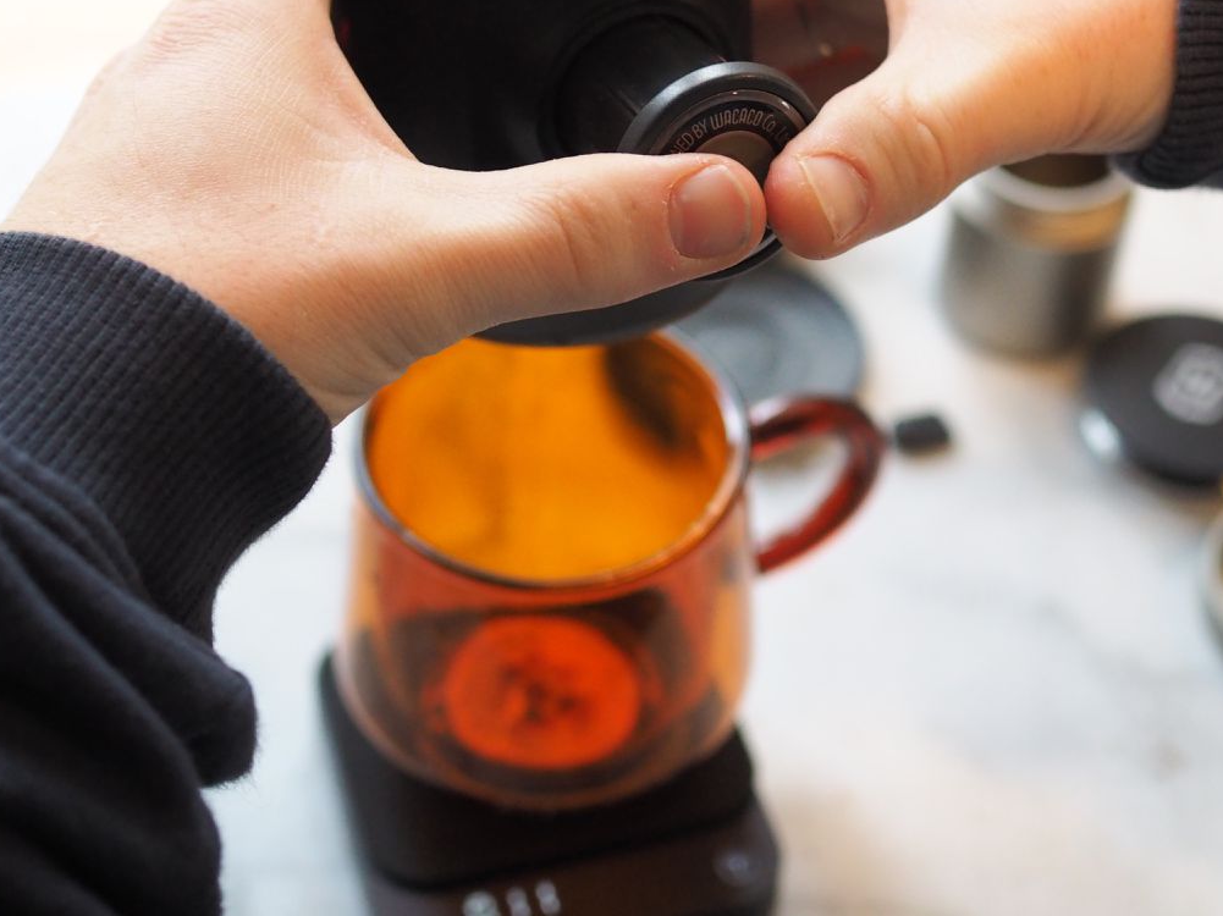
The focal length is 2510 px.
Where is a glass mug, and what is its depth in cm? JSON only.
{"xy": [566, 564], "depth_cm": 61.1}
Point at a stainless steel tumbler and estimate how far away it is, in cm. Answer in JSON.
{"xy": [1033, 252], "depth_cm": 67.6}
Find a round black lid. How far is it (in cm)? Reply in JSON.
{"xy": [1194, 396], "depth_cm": 68.0}
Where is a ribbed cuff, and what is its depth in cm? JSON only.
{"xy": [116, 395], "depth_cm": 44.6}
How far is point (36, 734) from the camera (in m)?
0.421
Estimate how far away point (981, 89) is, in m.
0.507
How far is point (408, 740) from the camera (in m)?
0.571
